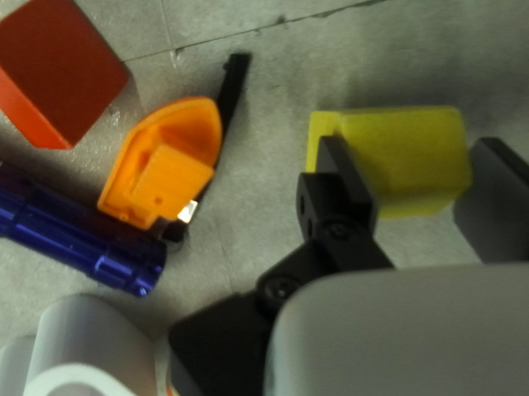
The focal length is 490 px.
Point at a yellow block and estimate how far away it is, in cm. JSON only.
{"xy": [405, 155], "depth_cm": 15.3}
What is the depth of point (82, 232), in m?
0.177
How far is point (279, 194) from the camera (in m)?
0.207
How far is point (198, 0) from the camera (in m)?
0.171
